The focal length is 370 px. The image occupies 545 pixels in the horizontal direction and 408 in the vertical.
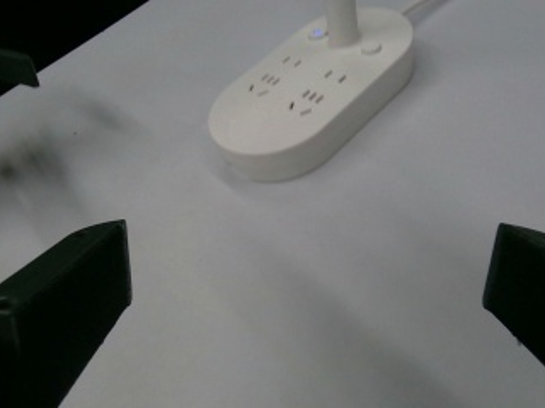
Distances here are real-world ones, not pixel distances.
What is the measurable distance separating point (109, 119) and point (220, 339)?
267 millimetres

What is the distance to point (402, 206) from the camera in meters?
0.22

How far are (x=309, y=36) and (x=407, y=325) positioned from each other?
0.759ft

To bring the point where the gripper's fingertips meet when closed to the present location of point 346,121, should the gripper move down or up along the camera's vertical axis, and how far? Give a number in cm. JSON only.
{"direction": "up", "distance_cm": 6.2}

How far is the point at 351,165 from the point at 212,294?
0.12 metres

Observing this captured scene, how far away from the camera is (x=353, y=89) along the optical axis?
0.25m

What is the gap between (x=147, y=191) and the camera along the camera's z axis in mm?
293

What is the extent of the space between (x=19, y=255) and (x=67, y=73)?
27.4cm

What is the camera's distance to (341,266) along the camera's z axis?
0.21m

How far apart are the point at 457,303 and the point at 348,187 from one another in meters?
0.09

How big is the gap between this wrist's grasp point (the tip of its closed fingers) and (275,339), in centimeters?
10.8

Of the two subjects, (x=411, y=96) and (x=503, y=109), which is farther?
(x=411, y=96)

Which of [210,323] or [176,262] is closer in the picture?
[210,323]

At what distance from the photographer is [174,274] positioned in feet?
0.79

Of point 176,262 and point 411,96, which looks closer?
point 176,262

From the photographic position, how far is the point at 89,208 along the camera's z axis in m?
0.30

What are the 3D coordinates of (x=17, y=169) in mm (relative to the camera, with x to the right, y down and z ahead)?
(-253, -35, 363)

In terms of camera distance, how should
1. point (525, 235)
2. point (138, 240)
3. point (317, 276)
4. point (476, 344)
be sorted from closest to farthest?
point (525, 235)
point (476, 344)
point (317, 276)
point (138, 240)

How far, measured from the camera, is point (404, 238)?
0.21 m

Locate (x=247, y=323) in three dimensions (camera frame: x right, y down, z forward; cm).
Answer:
(-1.4, 6.7, 20.7)

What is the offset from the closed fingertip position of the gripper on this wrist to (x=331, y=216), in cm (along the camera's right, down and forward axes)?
(2.9, 0.2, 11.9)

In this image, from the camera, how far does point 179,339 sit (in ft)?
0.70

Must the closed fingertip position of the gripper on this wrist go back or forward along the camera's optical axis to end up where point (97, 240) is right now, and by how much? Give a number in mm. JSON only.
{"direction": "back", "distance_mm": 33}

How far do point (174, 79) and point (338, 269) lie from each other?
27.6 cm

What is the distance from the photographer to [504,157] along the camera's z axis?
22.2cm

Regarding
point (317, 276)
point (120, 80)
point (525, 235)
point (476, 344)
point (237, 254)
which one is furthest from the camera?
point (120, 80)

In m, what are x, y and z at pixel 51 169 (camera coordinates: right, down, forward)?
(-0.209, -0.033, 0.348)
